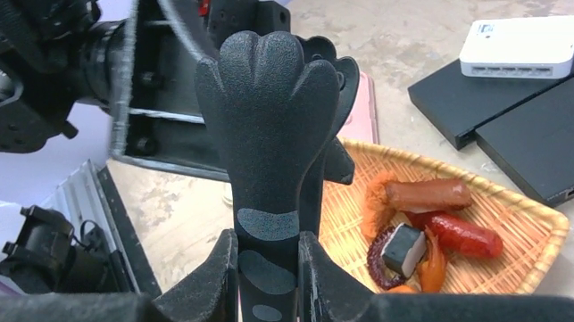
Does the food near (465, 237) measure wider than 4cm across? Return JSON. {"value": false}
